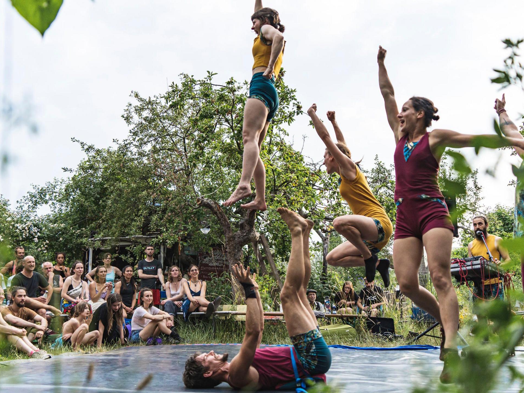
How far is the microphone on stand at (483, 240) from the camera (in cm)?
530.9
